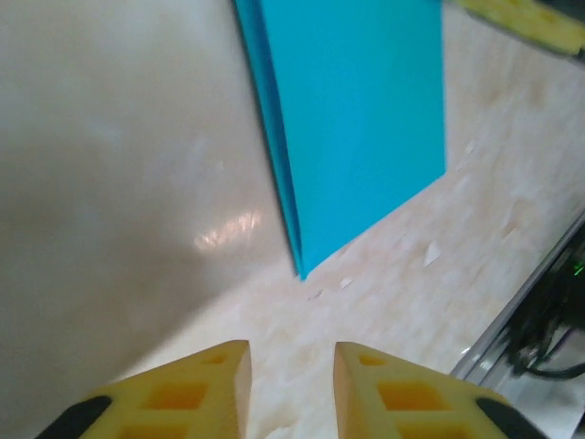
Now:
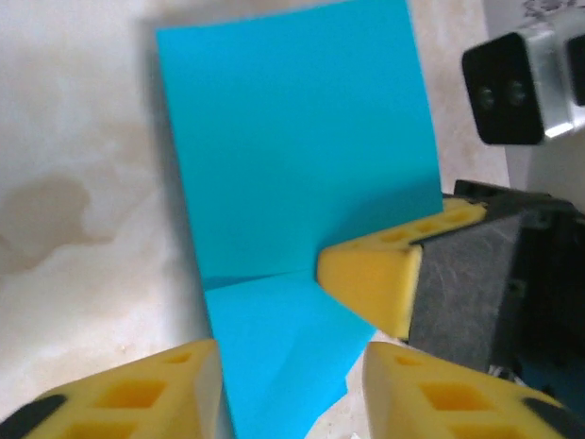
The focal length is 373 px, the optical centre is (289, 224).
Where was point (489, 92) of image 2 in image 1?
out of view
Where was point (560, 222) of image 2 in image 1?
moved
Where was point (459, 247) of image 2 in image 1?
out of view
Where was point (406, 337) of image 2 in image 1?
moved
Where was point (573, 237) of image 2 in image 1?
out of view
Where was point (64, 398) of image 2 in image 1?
on the gripper
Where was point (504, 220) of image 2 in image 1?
out of view
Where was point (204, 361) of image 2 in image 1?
on the gripper
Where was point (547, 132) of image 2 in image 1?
out of view
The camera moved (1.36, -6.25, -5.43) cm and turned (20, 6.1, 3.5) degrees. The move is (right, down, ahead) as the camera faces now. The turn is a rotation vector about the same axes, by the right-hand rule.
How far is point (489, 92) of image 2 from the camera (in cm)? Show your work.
In image 1: out of view, so can't triangulate
Estimated depth ≈ 14.5 cm
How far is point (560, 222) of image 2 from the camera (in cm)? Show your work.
In image 1: it moved, so can't triangulate
Estimated depth ≈ 12.3 cm
